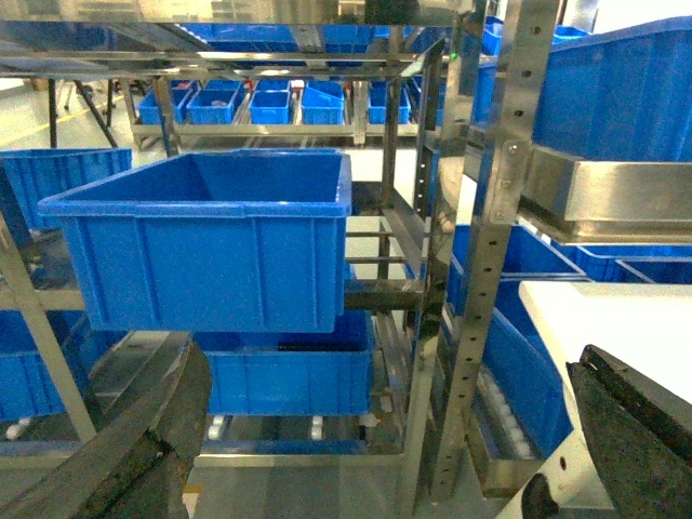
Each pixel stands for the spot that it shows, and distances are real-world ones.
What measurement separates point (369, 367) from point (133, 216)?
0.61m

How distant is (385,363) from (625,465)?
1175mm

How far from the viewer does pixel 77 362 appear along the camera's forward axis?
0.81 m

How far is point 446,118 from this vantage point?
587mm

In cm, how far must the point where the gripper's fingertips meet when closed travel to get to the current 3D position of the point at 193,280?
47.4

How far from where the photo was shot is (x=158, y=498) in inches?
3.21

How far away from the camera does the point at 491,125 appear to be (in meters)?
0.62

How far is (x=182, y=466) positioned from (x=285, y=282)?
0.45m

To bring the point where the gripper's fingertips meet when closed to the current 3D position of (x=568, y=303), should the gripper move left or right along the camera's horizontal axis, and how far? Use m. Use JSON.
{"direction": "right", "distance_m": 0.268}

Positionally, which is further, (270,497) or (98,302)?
(270,497)

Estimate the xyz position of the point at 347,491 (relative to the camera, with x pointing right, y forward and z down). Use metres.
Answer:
(-0.027, 1.109, 0.570)

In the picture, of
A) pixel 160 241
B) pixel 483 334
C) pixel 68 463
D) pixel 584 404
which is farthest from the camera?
pixel 483 334

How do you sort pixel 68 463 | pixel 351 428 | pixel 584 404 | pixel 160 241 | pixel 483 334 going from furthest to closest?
pixel 351 428 → pixel 483 334 → pixel 160 241 → pixel 584 404 → pixel 68 463

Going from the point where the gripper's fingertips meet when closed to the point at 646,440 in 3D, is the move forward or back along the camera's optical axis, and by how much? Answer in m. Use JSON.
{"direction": "back", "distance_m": 0.026}

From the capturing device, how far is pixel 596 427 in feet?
0.29

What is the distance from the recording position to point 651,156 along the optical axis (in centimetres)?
50.7

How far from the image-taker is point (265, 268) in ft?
1.71

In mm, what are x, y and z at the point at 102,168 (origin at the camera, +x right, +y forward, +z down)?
(-680, 1152, -267)

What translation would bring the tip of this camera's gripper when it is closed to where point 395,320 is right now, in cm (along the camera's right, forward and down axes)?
(10.9, 129.7, 14.4)

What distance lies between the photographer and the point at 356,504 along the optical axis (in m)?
1.08

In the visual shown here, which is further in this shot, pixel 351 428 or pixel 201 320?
pixel 351 428

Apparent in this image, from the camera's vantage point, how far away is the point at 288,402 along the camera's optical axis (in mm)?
987

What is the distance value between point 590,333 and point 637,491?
49.4cm

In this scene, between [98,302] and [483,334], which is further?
[483,334]

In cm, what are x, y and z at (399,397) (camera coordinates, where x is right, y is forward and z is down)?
(10.6, 111.9, 33.1)

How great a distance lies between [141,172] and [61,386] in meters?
0.43

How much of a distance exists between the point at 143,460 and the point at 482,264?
0.69m
